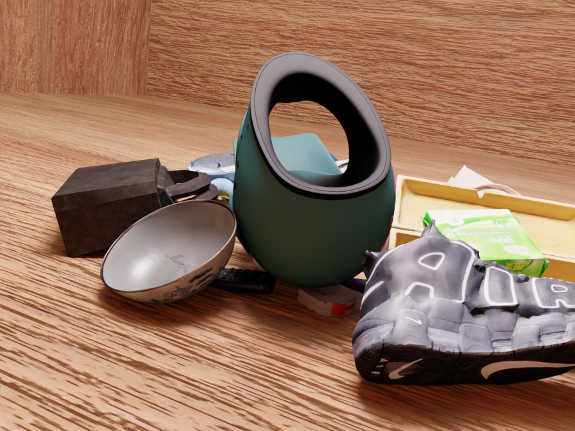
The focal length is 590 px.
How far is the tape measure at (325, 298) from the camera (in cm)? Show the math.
Opposite edges: (297, 298), (360, 298)
Actual span ≈ 7.1 cm
Span in the image = 360 - 297 = 63 px
Distance = focal length * actual span / span in the image = 590 * 7.1 / 63 = 66.5 cm
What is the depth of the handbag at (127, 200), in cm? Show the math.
Opposite edges: (64, 245), (209, 177)
Actual span ≈ 22.1 cm
Span in the image = sqrt((209 - 64)^2 + (245 - 177)^2) = 160 px
Distance = focal length * actual span / span in the image = 590 * 22.1 / 160 = 81.5 cm
